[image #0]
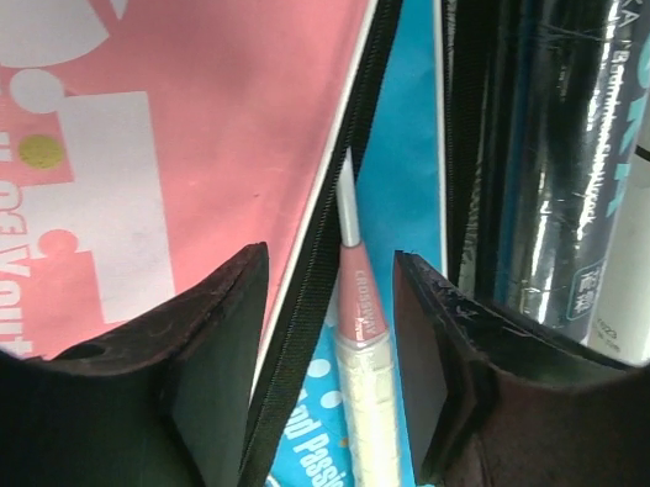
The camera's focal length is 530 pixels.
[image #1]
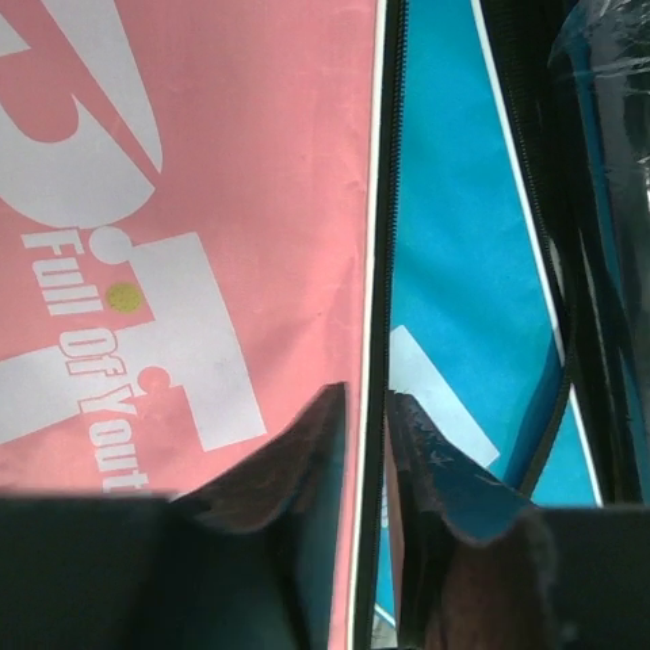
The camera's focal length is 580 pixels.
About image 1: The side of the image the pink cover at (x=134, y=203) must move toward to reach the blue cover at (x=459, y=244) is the right.
